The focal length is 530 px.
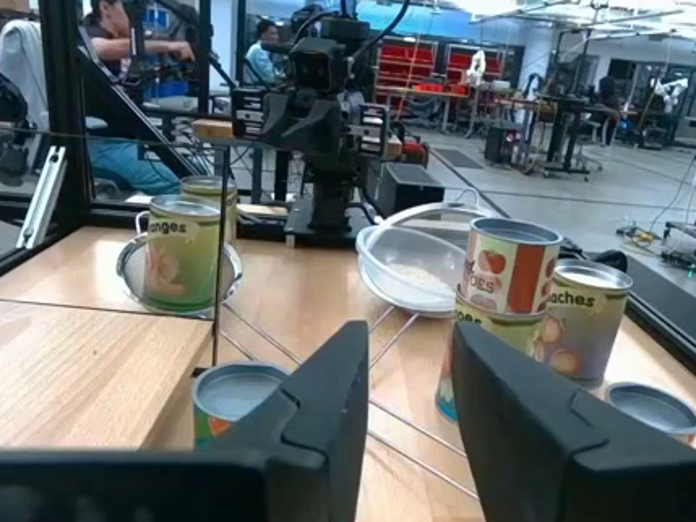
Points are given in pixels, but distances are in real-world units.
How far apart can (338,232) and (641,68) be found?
5.333 metres

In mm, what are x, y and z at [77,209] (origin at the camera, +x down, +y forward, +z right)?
(-73, 758, -386)

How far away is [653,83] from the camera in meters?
4.942

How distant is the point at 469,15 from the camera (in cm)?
489.8

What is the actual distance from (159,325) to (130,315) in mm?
29

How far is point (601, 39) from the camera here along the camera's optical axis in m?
4.908

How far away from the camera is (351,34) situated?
60.8 centimetres

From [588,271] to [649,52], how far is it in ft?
18.029

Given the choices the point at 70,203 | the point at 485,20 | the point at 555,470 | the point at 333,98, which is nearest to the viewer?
the point at 555,470

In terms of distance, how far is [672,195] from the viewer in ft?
16.276

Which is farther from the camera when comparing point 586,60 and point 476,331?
point 586,60

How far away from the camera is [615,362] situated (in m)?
0.514

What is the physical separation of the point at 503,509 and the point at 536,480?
1.4 centimetres

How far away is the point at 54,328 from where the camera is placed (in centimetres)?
39.0

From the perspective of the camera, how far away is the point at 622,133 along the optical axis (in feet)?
17.177

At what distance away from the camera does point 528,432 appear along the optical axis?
0.069 m

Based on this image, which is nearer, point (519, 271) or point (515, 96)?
point (519, 271)

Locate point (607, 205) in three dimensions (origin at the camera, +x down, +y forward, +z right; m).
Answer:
(-0.516, 4.771, 2.397)

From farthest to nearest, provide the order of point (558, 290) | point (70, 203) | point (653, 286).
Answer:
1. point (653, 286)
2. point (70, 203)
3. point (558, 290)

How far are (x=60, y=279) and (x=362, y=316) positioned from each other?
0.331 m

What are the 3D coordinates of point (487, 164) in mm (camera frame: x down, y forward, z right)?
(-963, 5216, 1394)

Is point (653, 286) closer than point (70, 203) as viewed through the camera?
No
